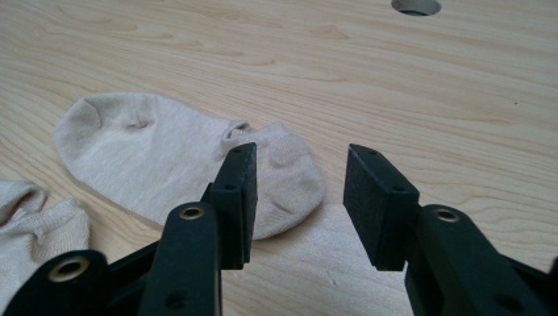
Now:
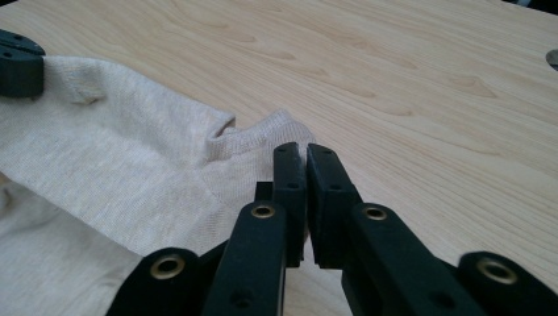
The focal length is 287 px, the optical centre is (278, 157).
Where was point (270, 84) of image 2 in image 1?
[148, 61]
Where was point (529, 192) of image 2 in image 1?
[366, 103]
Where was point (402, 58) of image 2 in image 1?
[270, 21]
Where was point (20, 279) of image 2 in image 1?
out of view
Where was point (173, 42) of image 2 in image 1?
[55, 41]
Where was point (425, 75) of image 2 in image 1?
[289, 31]
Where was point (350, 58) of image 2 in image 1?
[224, 28]
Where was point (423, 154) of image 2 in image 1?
[280, 91]
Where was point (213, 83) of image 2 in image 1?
[94, 69]
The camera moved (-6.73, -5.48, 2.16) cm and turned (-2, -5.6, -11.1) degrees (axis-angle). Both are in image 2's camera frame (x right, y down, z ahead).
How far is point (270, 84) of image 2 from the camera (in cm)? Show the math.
In image 1: (148, 61)
Lens distortion: small
With the camera's turn undone = (148, 61) rotated by (2, 5.6, 11.1) degrees = (200, 33)
Disparity in x = 200 - 270 = -70 px
Pixels from centre = 200 - 278 = -78 px
Depth = (focal length · move right - pixels from centre · move ahead) / disparity = (287 · (-6.73) - (-78) · 2.16) / (-70) = (-1931.51 - (-168.48)) / (-70) = -1763.03 / (-70) = 25.2 cm
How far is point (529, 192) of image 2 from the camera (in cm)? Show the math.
In image 1: (366, 103)
Lens distortion: small
With the camera's turn undone = (366, 103) rotated by (2, 5.6, 11.1) degrees = (409, 112)
Disparity in x = 409 - 529 = -120 px
Pixels from centre = 409 - 278 = 131 px
Depth = (focal length · move right - pixels from centre · move ahead) / disparity = (287 · (-6.73) - 131 · 2.16) / (-120) = (-1931.51 - 282.96) / (-120) = -2214.47 / (-120) = 18.5 cm
